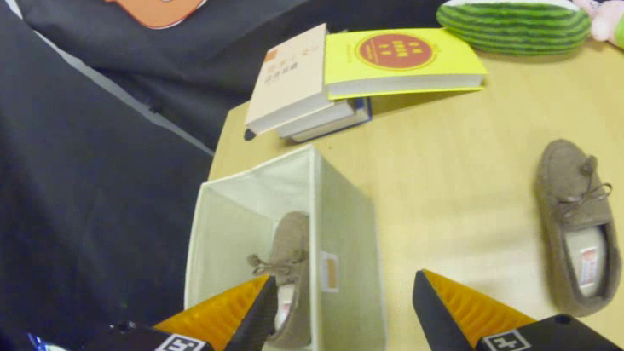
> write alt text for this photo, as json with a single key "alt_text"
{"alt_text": "wrist camera view of a light wood table with one brown shoe in an open white box, another shoe on the table, and a stack of books behind"}
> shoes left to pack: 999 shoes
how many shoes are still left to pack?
there are 999 shoes left to pack.
> I'm trying to figure out if the surface at (x=406, y=324) or the table at (x=460, y=156) is closer to the camera. Which?
The surface at (x=406, y=324).
> what depth is the storage box at (x=346, y=257) at
Use cm.
25.1 centimeters.
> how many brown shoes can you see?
two shoes
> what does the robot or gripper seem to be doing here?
it seems to be putting a pair of brown shoes into a white box.
